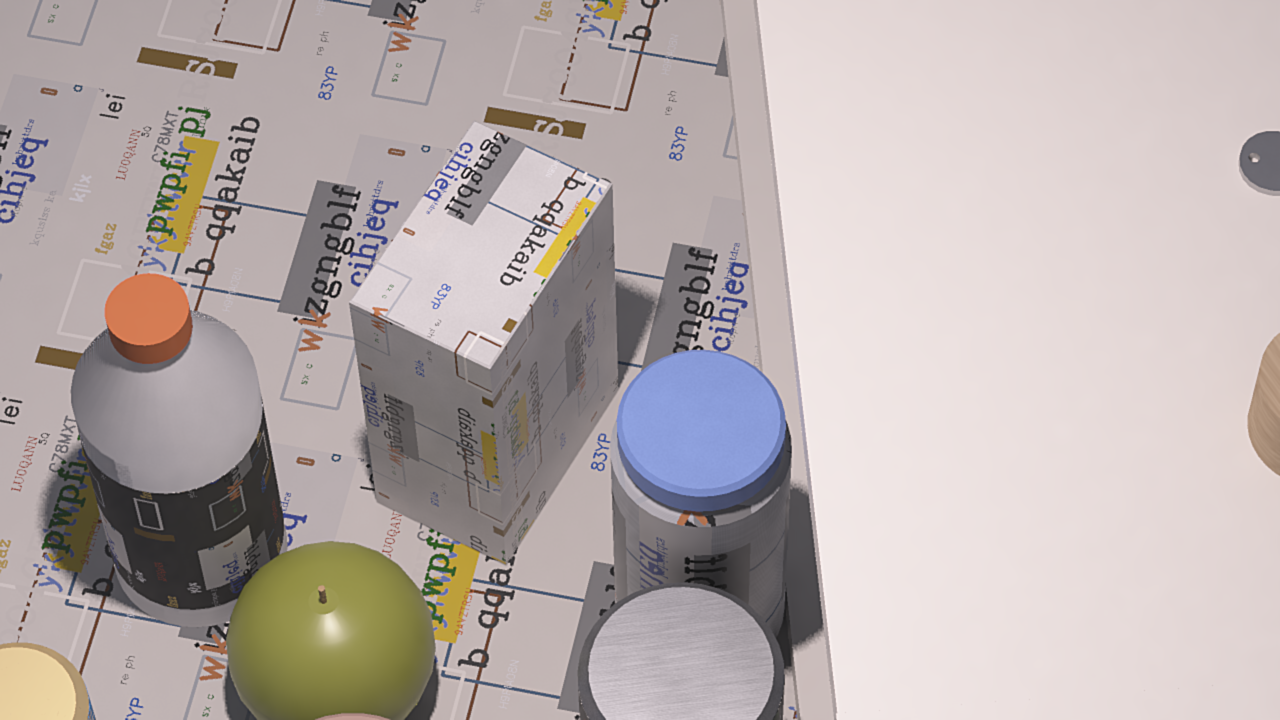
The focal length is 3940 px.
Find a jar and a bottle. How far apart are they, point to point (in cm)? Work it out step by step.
Jar: at (702, 481), depth ≈ 139.4 cm
Bottle: at (177, 453), depth ≈ 142.4 cm
Offset in the image plane ≈ 19.0 cm
Depth offset = 142.4 - 139.4 = 3.0 cm
Distance = sqrt(offset in the image plane^2 + depth offset^2) = sqrt(19.0^2 + 3.0^2) = 19.2 cm
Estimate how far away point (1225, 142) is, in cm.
141.9
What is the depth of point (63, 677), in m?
1.38
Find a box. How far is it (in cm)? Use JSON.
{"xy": [488, 340], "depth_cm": 142.3}
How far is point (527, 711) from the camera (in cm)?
151.6
